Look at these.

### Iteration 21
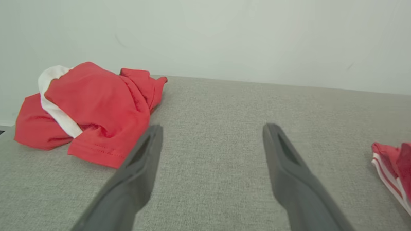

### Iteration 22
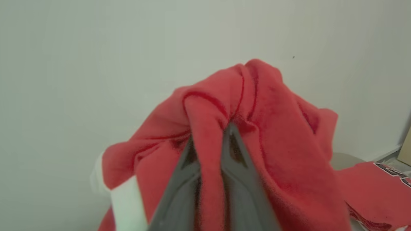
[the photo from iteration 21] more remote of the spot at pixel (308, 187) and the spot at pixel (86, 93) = the spot at pixel (86, 93)
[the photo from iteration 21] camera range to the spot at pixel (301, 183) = 7.8 cm
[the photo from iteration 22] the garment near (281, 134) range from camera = 10.3 cm
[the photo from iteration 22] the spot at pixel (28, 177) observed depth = 37.7 cm
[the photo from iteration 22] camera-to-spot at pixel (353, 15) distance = 66.4 cm
